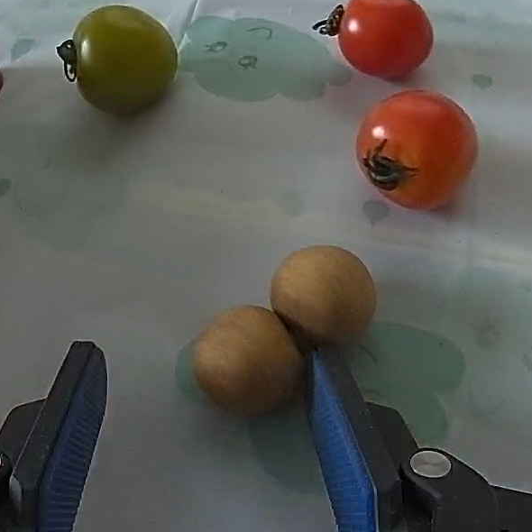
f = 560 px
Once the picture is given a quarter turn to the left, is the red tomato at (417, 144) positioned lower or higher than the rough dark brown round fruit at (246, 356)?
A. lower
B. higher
B
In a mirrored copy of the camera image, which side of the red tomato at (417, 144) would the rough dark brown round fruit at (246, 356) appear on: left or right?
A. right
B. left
A
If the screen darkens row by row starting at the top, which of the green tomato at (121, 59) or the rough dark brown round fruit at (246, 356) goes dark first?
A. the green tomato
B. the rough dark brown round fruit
A
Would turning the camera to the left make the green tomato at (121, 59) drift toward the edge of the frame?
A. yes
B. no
B
